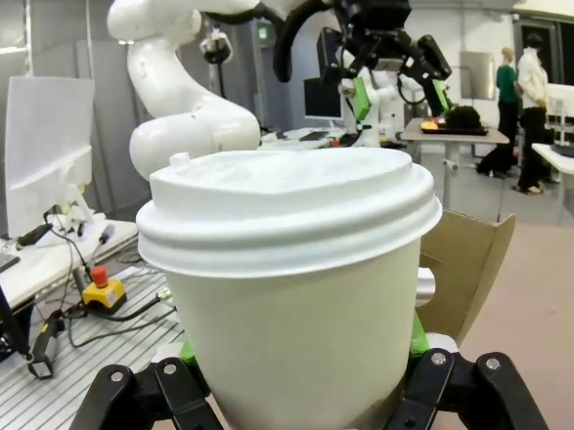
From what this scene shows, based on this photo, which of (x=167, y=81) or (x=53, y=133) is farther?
(x=53, y=133)

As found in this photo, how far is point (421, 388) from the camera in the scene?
0.280ft

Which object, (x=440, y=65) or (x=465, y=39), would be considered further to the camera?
(x=465, y=39)

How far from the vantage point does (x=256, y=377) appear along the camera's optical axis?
0.266 feet

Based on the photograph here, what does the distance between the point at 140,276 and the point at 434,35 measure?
20.206 ft

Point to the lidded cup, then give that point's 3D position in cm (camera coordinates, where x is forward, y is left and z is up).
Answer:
[289, 289], at (7.0, -0.1, -1.5)

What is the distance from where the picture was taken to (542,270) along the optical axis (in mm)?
461

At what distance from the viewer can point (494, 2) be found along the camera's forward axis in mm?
4344

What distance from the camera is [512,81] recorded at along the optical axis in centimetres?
362.8

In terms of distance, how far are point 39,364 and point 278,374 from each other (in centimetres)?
65.6

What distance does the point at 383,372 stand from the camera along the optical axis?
87mm

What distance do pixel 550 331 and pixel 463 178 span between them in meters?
4.162

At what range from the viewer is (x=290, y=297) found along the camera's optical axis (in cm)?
7.0

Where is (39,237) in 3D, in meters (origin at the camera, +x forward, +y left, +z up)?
(0.915, 0.764, -0.068)

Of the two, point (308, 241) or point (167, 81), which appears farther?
point (167, 81)

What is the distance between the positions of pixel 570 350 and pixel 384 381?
37.5 centimetres

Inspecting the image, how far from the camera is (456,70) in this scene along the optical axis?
5.273m

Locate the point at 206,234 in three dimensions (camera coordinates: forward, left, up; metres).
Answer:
(0.071, 0.016, -0.004)
